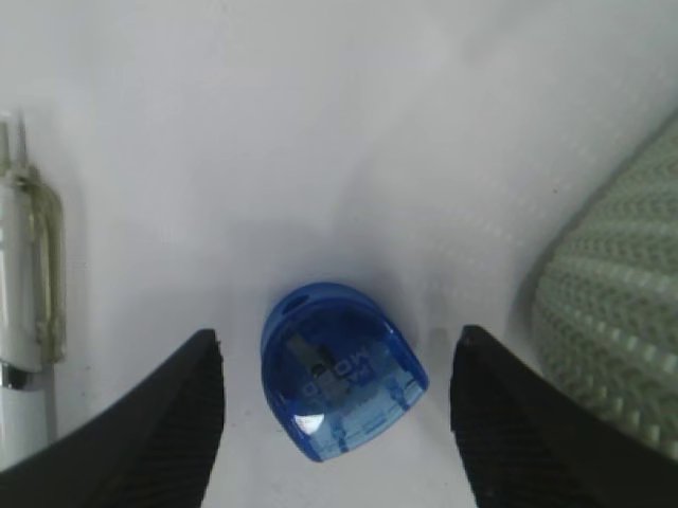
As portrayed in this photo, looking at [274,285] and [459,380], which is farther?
[274,285]

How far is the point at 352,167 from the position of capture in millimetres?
136

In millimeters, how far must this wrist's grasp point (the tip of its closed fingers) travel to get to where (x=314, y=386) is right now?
12

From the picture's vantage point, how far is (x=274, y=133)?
13.2 cm

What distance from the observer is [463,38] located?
0.449 feet

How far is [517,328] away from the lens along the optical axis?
15.0 cm

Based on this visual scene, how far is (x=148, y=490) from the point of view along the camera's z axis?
0.239 ft

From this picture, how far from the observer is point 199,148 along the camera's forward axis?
0.130 m

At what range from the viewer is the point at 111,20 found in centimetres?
12.3

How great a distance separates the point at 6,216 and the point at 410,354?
10.0cm

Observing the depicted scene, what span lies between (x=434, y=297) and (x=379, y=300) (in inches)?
0.62

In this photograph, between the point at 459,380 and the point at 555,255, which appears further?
the point at 555,255

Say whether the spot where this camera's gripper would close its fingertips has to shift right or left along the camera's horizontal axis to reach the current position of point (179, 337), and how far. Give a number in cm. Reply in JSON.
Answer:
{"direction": "left", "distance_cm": 4.1}

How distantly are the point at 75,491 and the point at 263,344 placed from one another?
0.067 meters

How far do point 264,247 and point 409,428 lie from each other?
0.066m

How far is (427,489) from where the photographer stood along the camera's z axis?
0.151 m

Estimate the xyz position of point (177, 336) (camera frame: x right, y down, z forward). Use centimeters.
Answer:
(-4.2, 2.6, 13.5)

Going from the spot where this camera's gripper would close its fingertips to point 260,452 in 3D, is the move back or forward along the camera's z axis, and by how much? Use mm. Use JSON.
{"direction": "forward", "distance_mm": 21}

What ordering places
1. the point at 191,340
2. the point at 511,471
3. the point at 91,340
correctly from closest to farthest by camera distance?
the point at 511,471, the point at 191,340, the point at 91,340

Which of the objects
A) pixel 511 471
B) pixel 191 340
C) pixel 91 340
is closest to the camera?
pixel 511 471

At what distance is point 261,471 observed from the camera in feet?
0.468

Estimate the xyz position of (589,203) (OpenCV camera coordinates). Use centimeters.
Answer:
(7.0, -0.9, 14.7)

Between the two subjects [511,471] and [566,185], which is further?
[566,185]

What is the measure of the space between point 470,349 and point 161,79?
0.310 ft

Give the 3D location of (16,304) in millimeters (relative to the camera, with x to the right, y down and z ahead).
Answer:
(-74, 16, 119)

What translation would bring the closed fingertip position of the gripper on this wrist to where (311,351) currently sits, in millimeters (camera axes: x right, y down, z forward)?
(-6, 2, 2)

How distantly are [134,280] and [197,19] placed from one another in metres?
0.066
